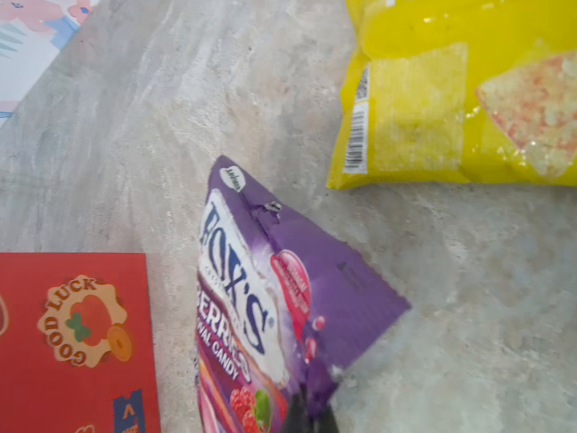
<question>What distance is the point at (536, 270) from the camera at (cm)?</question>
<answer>13.8 centimetres</answer>
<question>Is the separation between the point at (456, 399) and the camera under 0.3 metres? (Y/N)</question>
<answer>Y</answer>
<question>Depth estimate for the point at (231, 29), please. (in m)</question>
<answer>0.266 metres</answer>
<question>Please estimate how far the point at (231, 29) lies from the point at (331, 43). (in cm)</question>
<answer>9.4 centimetres</answer>
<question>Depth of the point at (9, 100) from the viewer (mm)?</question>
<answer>541 millimetres</answer>
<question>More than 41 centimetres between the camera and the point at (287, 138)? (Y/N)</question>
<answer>N</answer>
